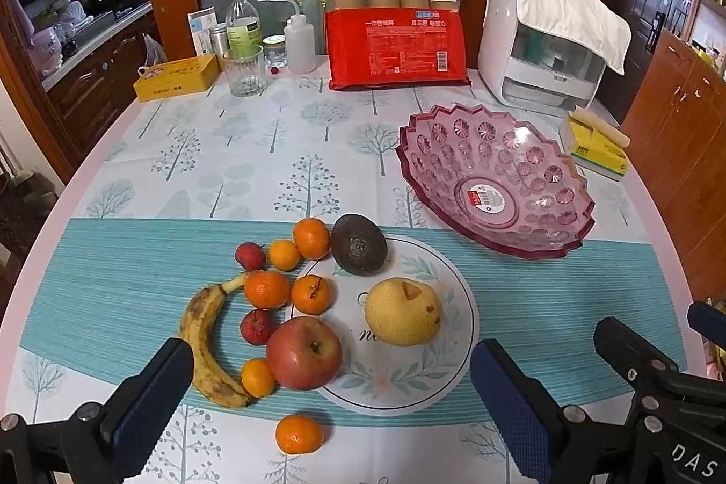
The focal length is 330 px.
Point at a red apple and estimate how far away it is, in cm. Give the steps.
Location: (305, 352)
Edges: (270, 370), (338, 337)
Apparent size = sqrt((338 - 270)^2 + (370 - 337)^2) = 76 px
Real size ≈ 6.5 cm
Depth = focal length * real size / apparent size = 330 * 6.5 / 76 = 28.2 cm
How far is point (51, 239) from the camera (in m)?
0.40
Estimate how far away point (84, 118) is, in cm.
113.3
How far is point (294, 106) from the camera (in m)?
0.55
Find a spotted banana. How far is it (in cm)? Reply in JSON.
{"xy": [206, 350], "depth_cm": 29.0}
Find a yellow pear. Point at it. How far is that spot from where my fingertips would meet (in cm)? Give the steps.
Where the fingertips would meet: at (327, 334), depth ≈ 13.1 cm
Yellow pear: at (403, 318), depth ≈ 27.3 cm
Forward = object depth - fingertip depth = 27.3 - 13.1 = 14.2 cm
Right of the fingertips ≈ 6.4 cm
Down from the fingertips ≈ 2.6 cm
Total distance = sqrt(forward^2 + right^2 + down^2) = sqrt(14.2^2 + 6.4^2 + 2.6^2) = 15.8 cm
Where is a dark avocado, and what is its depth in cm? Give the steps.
Location: (359, 245)
Edges: (359, 215), (359, 275)
Apparent size = 275 - 215 = 60 px
Real size ≈ 6.3 cm
Depth = focal length * real size / apparent size = 330 * 6.3 / 60 = 34.6 cm
